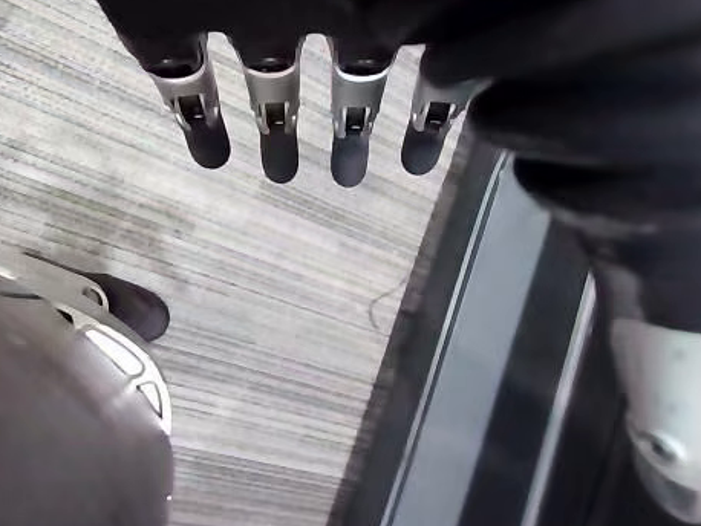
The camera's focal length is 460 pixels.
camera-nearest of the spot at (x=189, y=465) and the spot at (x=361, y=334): spot at (x=189, y=465)
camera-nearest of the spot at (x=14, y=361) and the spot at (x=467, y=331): spot at (x=14, y=361)
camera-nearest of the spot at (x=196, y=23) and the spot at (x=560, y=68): spot at (x=560, y=68)
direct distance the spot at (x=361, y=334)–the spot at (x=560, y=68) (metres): 0.594
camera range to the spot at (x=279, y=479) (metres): 0.603
